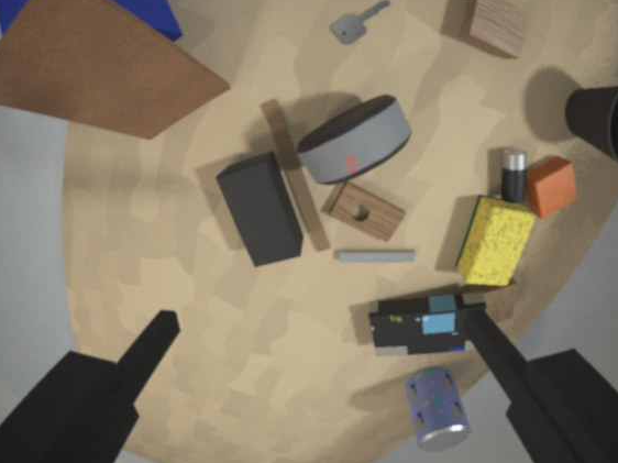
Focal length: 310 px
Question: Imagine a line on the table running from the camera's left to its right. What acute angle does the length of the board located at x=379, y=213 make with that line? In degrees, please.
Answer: 26 degrees.

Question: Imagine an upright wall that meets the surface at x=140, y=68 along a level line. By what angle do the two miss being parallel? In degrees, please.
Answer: 24 degrees.

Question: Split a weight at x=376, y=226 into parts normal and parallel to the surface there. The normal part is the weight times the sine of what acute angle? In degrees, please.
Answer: 90 degrees.

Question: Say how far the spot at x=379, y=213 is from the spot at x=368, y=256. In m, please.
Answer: 0.050m.

